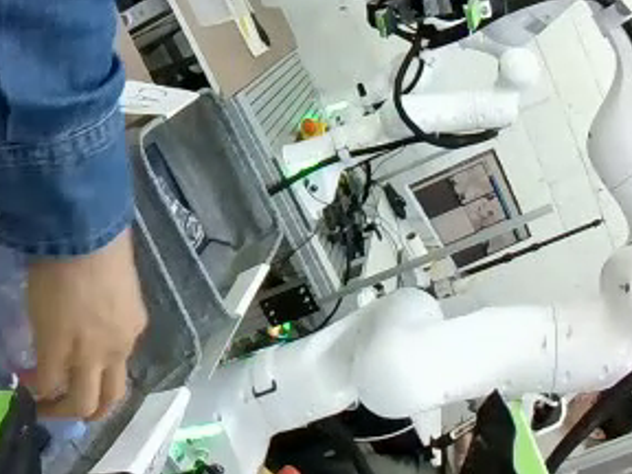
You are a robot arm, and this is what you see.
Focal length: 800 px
**Depth-wise, which is further back, the surface at (148,334) or the surface at (508,453)?
A) the surface at (148,334) B) the surface at (508,453)**
A

**distance from the surface at (143,231) to the surface at (148,334)?
A) 2.3 cm B) 10.1 cm C) 1.1 cm D) 4.8 cm**
B

**What distance is there between the surface at (183,1) and the surface at (222,91)?
A) 26.9 cm B) 57.2 cm**
A

**Tell me the distance between the camera and the surface at (143,231).
A) 36.8 cm B) 72.5 cm**
B

**Report the point-to-point distance between the surface at (268,358) and the surface at (508,453).
A) 92.6 cm B) 189.3 cm**
A

**Looking at this photo, is the surface at (268,358) or the surface at (222,91) farther from where the picture was taken?
A) the surface at (222,91) B) the surface at (268,358)**
A

**From the camera, how far is the surface at (345,80)?
A) 1015.8 cm B) 357.5 cm C) 602.6 cm**
B

